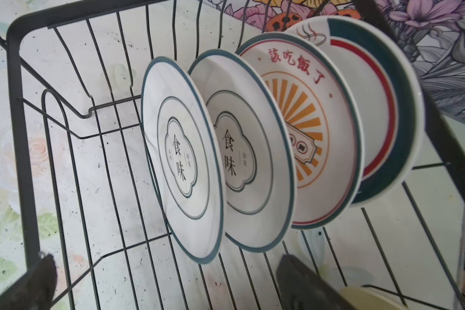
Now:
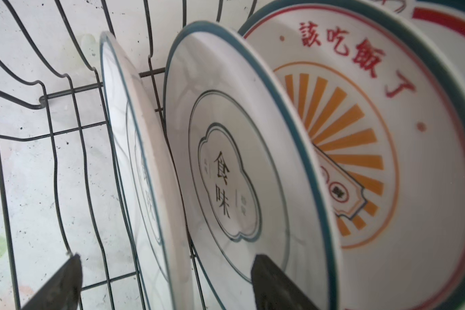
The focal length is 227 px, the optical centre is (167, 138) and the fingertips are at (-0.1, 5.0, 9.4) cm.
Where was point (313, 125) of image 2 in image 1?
[283, 108]
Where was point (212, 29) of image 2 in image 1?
[220, 53]
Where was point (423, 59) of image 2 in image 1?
[325, 63]
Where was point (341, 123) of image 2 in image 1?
[297, 103]
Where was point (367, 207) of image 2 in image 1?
[317, 150]
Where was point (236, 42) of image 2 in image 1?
[236, 57]
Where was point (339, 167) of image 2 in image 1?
[300, 131]
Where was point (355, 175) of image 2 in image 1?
[308, 133]
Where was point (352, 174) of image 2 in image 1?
[307, 133]
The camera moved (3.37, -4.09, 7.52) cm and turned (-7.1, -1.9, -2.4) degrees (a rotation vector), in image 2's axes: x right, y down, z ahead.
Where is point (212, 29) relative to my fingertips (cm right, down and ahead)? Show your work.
Same point in image 1: (220, 53)
Lens distortion: small
Corrected for the turn = (220, 53) rotated by (7.1, 1.9, 2.4) degrees = (236, 21)
Disparity in x = 236 − 212 = 24 px
Pixels from centre = 236 − 167 = 69 px
Depth = (focal length × move right − pixels from centre × move ahead) ÷ disparity = (227 × 3.37 − 69 × 7.52) ÷ 24 = (764.99 − 518.88) ÷ 24 = 246.11 ÷ 24 = 10.3 cm
Right of the camera ≈ 2.0 cm
Down from the camera ≈ -4.6 cm
From the fingertips = (right, down, depth) − fingertips = (2.0, -4.6, 10.3) − (-0.1, 5.0, 9.4) = (2.1, -9.6, 0.9) cm
Would the fingertips close on that exact spot? no
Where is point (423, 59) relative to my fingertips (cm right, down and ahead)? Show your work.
Same point in image 1: (325, 63)
Lens distortion: small
Corrected for the turn = (325, 63) rotated by (7.1, 1.9, 2.4) degrees = (349, 35)
Disparity in x = 349 − 423 = -74 px
Pixels from centre = 349 − 167 = 182 px
Depth = (focal length × move right − pixels from centre × move ahead) ÷ disparity = (227 × 3.37 − 182 × 7.52) ÷ (-74) = (764.99 − 1368.64) ÷ (-74) = -603.65 ÷ (-74) = 8.2 cm
Right of the camera = (x − centre x) × depth ÷ focal length = (423 − 167) × 8.2 ÷ 227 = 9.2 cm
Down from the camera = (y − centre y) × depth ÷ focal length = (59 − 138) × 8.2 ÷ 227 = -2.9 cm
From the fingertips = (right, down, depth) − fingertips = (9.2, -2.9, 8.2) − (-0.1, 5.0, 9.4) = (9.3, -7.9, -1.2) cm
Would the fingertips close on that exact spot? no
